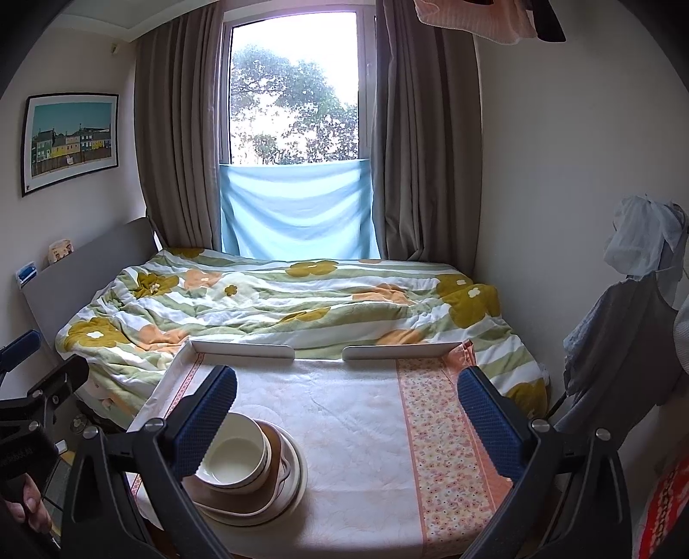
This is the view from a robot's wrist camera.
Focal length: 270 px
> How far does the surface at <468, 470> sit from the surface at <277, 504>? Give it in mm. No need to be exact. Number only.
280
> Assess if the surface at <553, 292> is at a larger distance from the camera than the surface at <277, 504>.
yes
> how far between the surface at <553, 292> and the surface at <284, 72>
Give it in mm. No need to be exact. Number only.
2032
